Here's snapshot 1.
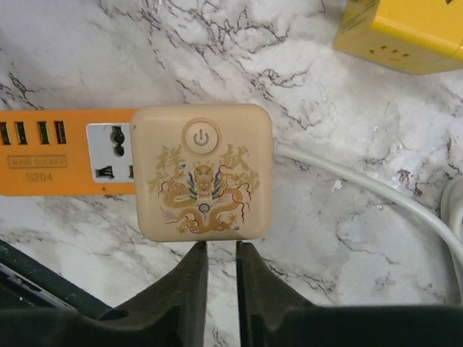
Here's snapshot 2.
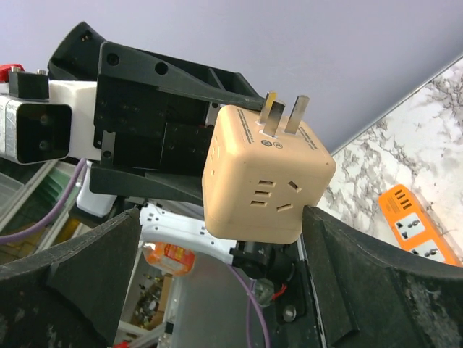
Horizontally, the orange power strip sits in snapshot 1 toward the left.
